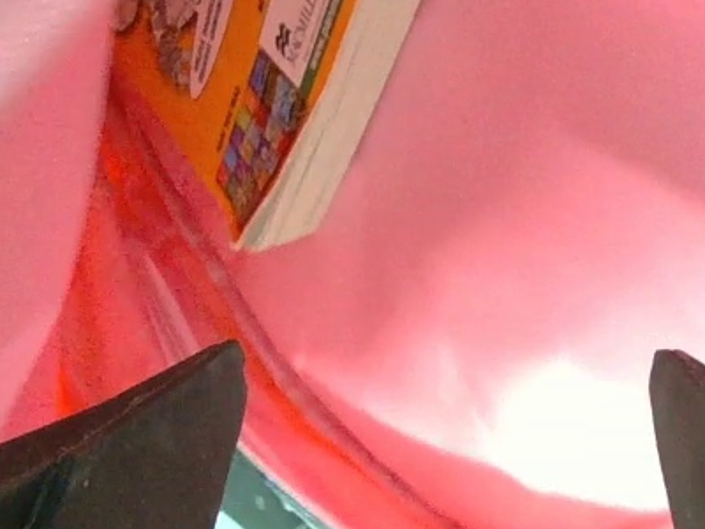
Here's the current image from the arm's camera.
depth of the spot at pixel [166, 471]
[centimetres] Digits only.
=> 11.7
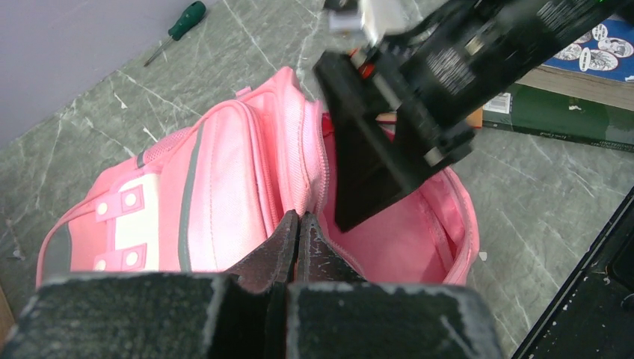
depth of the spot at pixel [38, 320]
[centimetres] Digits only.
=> 3.1
